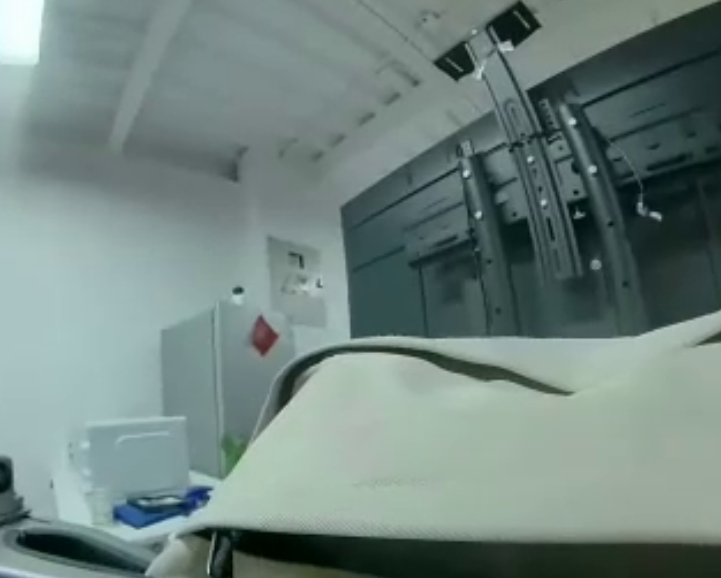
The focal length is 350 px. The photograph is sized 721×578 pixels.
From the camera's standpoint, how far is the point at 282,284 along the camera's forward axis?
7.873ft

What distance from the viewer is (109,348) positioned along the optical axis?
5.024 feet

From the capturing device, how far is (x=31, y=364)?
120.1 cm

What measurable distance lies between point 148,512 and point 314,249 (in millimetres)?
2275

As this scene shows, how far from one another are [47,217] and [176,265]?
0.829 meters

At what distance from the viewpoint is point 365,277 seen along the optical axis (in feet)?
3.754

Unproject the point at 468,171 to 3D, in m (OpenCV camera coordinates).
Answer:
(0.220, -0.236, 0.759)

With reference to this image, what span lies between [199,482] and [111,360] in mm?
1015

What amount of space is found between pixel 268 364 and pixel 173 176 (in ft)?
5.009

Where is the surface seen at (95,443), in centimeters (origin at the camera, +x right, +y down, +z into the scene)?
(-67.4, 37.7, 66.1)

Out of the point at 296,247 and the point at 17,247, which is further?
the point at 296,247

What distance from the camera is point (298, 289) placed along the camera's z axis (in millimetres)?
2495

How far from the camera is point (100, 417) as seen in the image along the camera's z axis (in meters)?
1.366

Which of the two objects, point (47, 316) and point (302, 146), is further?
point (302, 146)

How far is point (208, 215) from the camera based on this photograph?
2.292m

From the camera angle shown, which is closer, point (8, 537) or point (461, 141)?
point (8, 537)

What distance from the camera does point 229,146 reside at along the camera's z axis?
8.439 feet

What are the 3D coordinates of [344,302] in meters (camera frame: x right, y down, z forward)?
(-0.120, 0.103, 2.789)

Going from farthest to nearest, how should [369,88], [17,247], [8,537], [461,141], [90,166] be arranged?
[369,88] → [90,166] → [17,247] → [461,141] → [8,537]

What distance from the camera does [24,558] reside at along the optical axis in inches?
2.50

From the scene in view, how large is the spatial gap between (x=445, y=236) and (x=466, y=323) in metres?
0.196

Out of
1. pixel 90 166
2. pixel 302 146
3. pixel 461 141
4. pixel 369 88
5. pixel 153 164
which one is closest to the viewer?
pixel 461 141

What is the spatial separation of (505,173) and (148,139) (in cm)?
232.9
